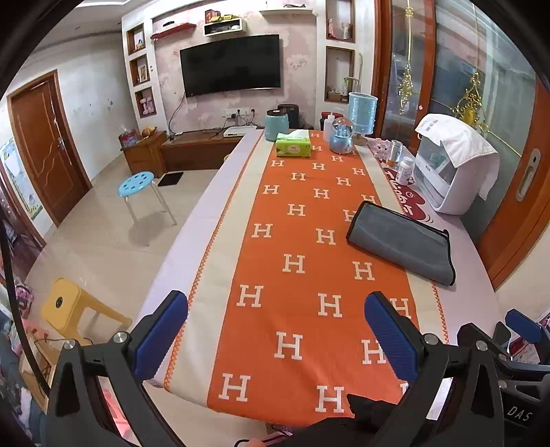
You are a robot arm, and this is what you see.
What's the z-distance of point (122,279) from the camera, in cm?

129.8 cm

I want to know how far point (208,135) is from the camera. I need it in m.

2.193 m

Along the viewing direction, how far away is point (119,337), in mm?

63 mm

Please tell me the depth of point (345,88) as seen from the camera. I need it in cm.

177.2 cm

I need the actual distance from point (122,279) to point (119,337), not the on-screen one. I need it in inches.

66.3 in

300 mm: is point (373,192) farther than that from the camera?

Yes

